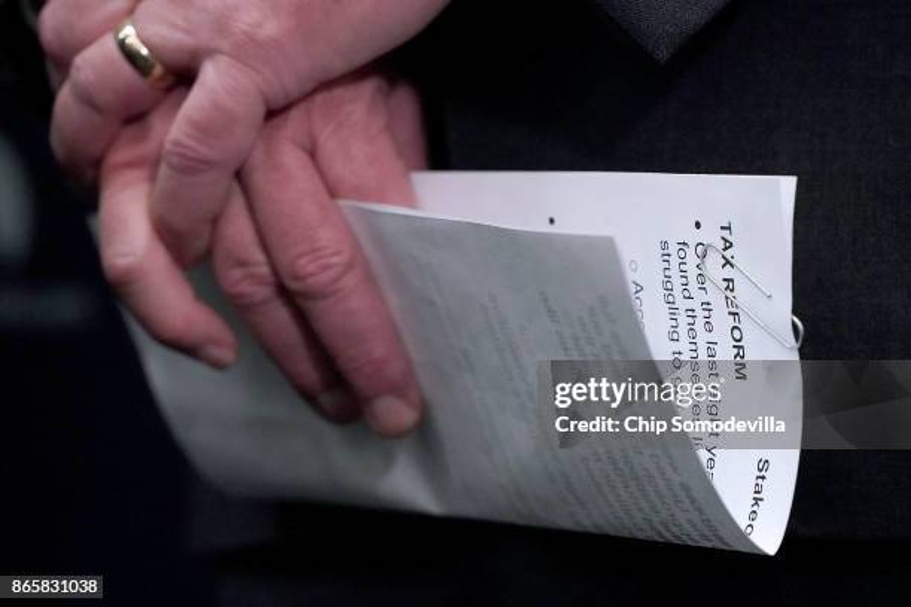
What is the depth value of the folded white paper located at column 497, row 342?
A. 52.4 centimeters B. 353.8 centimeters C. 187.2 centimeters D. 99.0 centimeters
A
